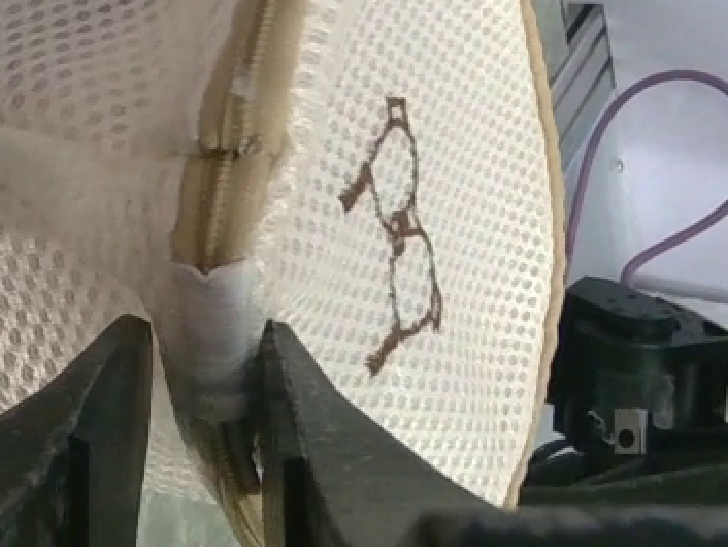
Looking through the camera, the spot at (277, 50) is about 5.5 in away.
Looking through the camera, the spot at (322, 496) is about 3.1 in away.
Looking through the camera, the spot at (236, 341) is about 5.5 in away.
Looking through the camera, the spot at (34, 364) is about 6.3 in away.
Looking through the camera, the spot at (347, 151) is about 6.7 in away.
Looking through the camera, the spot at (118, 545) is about 4.7 in away.
